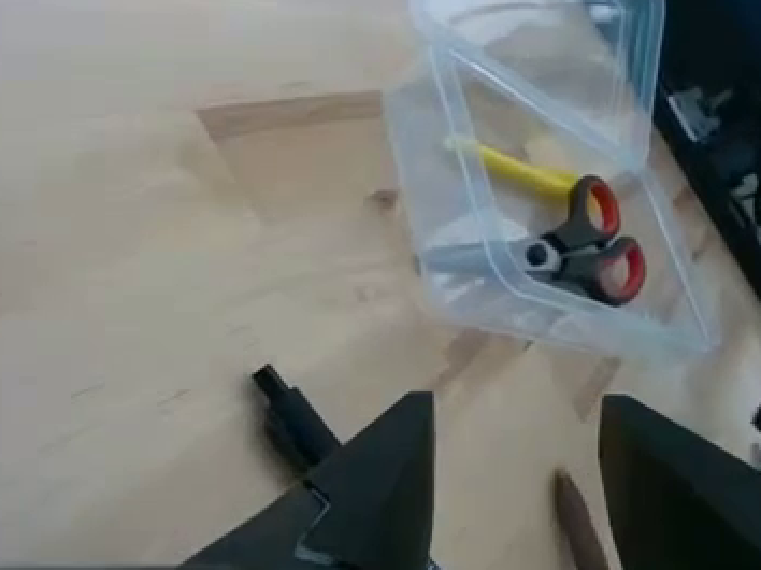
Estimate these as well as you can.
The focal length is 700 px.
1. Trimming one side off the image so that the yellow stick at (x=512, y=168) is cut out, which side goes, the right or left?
right
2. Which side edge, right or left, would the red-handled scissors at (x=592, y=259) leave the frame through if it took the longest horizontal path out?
left
